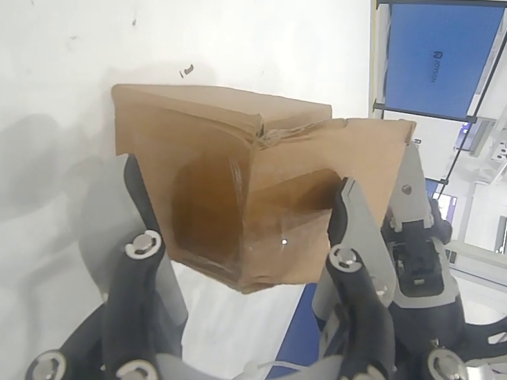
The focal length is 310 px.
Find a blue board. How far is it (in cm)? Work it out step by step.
Location: (439, 47)
Edge pixels: (389, 55), (485, 63)
Size in pixels = √((485 - 389)² + (63 - 55)²) = 96 px
Physical size ≈ 91.3 cm
Distance from the camera = focal length · physical size / size in pixels = 310 · 91.3 / 96 = 294.8 cm
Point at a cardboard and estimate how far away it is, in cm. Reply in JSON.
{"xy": [242, 171], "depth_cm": 10.4}
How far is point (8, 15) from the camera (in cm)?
10.0
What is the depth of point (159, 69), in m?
0.16
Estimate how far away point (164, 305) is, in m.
0.09
